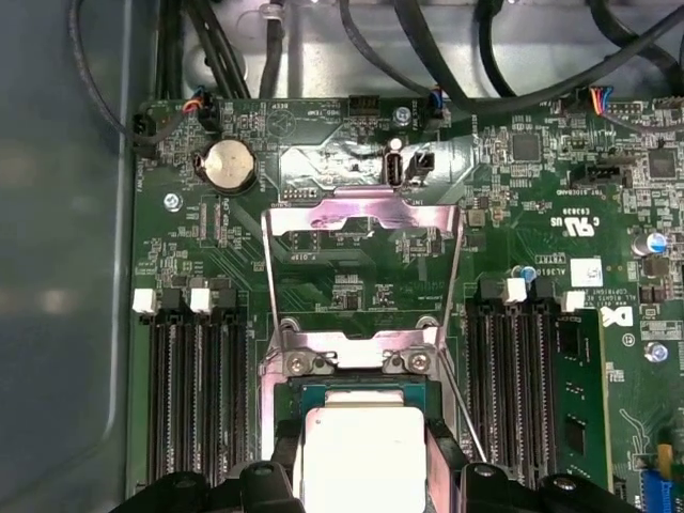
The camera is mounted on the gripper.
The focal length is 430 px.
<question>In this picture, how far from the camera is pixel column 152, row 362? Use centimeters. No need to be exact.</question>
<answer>16 centimeters, roughly.</answer>
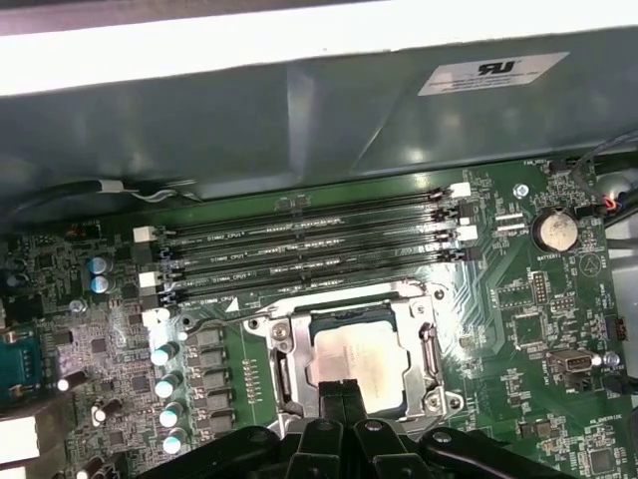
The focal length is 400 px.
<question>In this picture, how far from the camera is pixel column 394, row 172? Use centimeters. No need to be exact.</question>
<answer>20 centimeters, roughly.</answer>
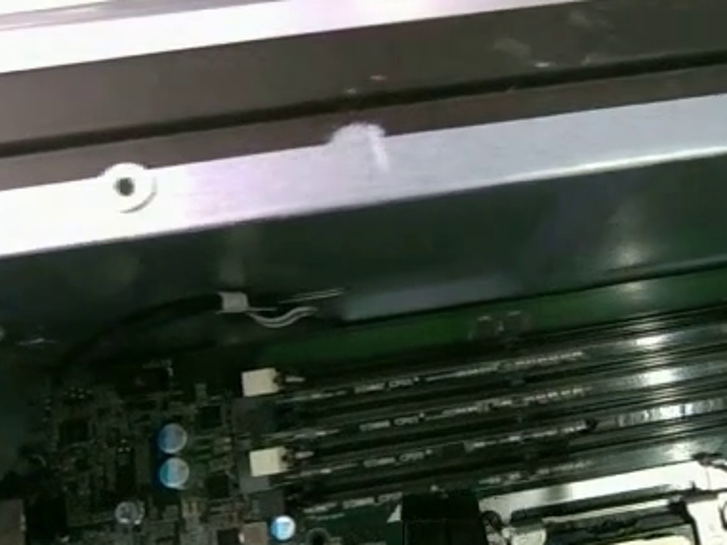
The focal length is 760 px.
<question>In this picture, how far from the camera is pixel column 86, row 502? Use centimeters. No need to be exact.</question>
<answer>21 centimeters, roughly.</answer>
